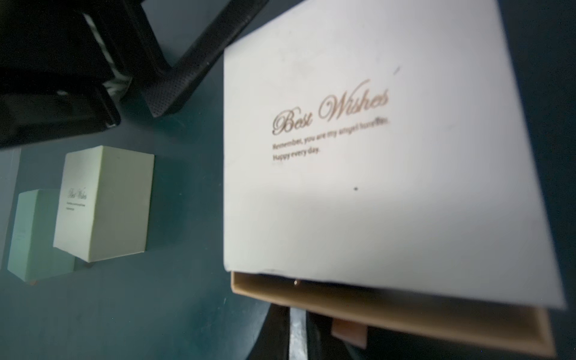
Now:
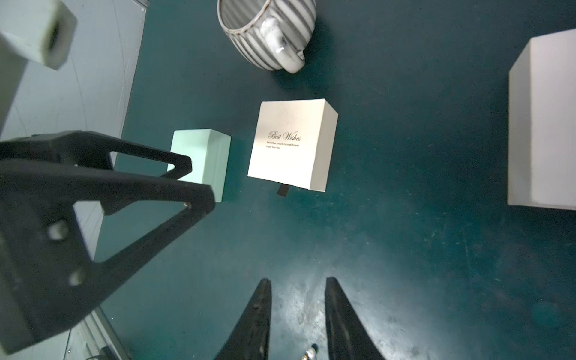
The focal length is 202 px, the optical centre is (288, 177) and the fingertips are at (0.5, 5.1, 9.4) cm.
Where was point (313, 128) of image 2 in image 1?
[94, 182]
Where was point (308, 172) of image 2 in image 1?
[88, 240]
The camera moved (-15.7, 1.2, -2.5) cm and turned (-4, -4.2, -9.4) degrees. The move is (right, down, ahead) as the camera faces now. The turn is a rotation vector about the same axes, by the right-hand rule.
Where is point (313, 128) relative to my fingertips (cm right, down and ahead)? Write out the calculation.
In image 1: (94, 182)
Lens distortion: small
Corrected for the turn = (94, 182) rotated by (4, 4.2, 9.4) degrees = (122, 139)
Disparity in x = 122 − 313 = -191 px
Pixels from centre = 122 − 288 = -166 px
Depth = (focal length × move right − pixels from centre × move ahead) ÷ disparity = (202 × (-15.7) − (-166) × (-2.5)) ÷ (-191) = (-3171.4 − 415) ÷ (-191) = -3586.4 ÷ (-191) = 18.8 cm
Right of the camera ≈ 2.2 cm
Down from the camera ≈ -4.3 cm
Offset = (right, down, depth) − fingertips = (2.2, -4.3, 18.8) − (0.5, 5.1, 9.4) = (1.7, -9.4, 9.4) cm
Is that point where the fingertips would close? no
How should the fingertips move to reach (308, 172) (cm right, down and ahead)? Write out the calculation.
In image 1: (88, 240)
Lens distortion: small
Corrected for the turn = (88, 240) rotated by (4, 4.2, 9.4) degrees = (112, 192)
Disparity in x = 112 − 308 = -196 px
Pixels from centre = 112 − 288 = -176 px
Depth = (focal length × move right − pixels from centre × move ahead) ÷ disparity = (202 × (-15.7) − (-176) × (-2.5)) ÷ (-196) = (-3171.4 − 440) ÷ (-196) = -3611.4 ÷ (-196) = 18.4 cm
Right of the camera = (x − centre x) × depth ÷ focal length = (308 − 288) × 18.4 ÷ 202 = 1.8 cm
Down from the camera = (y − centre y) × depth ÷ focal length = (172 − 177) × 18.4 ÷ 202 = -0.5 cm
Offset = (right, down, depth) − fingertips = (1.8, -0.5, 18.4) − (0.5, 5.1, 9.4) = (1.3, -5.6, 9.0) cm
Is that point where the fingertips would close? no
